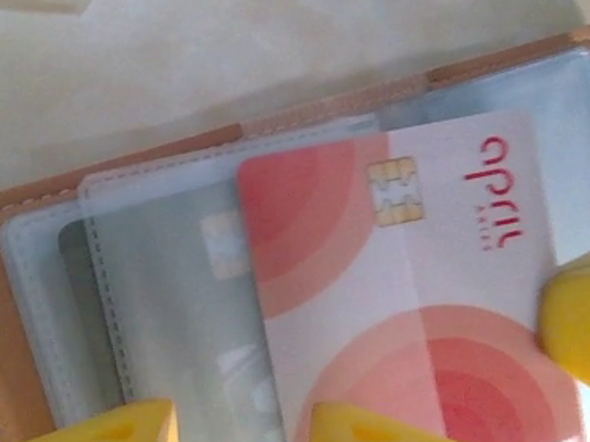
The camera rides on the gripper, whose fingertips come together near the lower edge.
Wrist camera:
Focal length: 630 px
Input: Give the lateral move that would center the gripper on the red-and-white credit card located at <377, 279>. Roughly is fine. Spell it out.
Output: Right two centimetres.
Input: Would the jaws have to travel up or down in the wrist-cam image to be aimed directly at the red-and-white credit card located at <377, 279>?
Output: Up.
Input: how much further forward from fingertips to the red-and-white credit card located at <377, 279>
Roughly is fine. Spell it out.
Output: Two centimetres.
